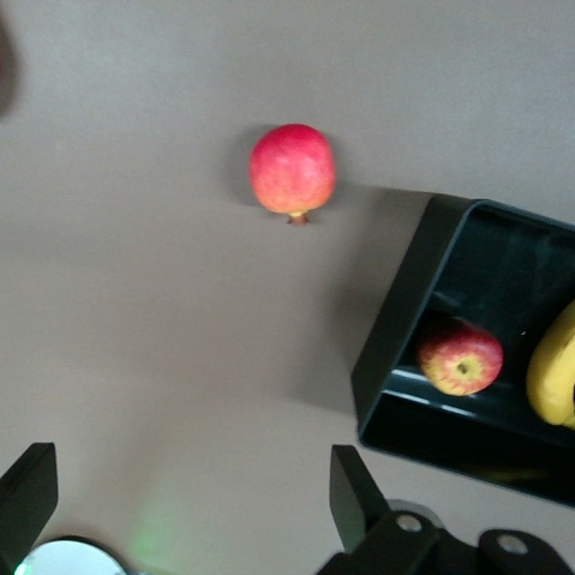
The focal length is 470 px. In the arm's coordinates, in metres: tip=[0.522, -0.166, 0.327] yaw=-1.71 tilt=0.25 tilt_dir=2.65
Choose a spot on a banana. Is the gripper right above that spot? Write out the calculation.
Banana: pixel (568, 361)
Where the gripper would land: (238, 251)
Gap right in the image ≈ 0.322 m
Gap up in the image ≈ -0.102 m
Image right, in the arm's axes = (cos(yaw), sin(yaw)) = (cos(-1.71), sin(-1.71)) = (-0.139, -0.990)
Image up, in the arm's axes = (-sin(yaw), cos(yaw)) = (0.990, -0.139)
Move = gap right × image right + gap up × image up = 0.322 × (-0.139, -0.990) + (-0.102) × (0.990, -0.139) = (-0.146, -0.305) m
Goal = tip + move = (0.522, -0.166) + (-0.146, -0.305) = (0.376, -0.471) m
Distance to move = √((-0.146)² + (-0.305)²) = 0.338 m
Lined up (within 0.02 m)? 0.338 ≥ 0.02, so no
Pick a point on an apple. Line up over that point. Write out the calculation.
Apple: pixel (459, 359)
Where the gripper would land: (238, 251)
Gap right in the image ≈ 0.206 m
Gap up in the image ≈ -0.088 m
Image right, in the arm's axes = (cos(yaw), sin(yaw)) = (cos(-1.71), sin(-1.71)) = (-0.139, -0.990)
Image up, in the arm's axes = (-sin(yaw), cos(yaw)) = (0.990, -0.139)
Move = gap right × image right + gap up × image up = 0.206 × (-0.139, -0.990) + (-0.088) × (0.990, -0.139) = (-0.116, -0.192) m
Goal = tip + move = (0.522, -0.166) + (-0.116, -0.192) = (0.406, -0.358) m
Distance to move = √((-0.116)² + (-0.192)²) = 0.224 m
Lined up before moving (within 0.02 m)? 0.224 ≥ 0.02, so no
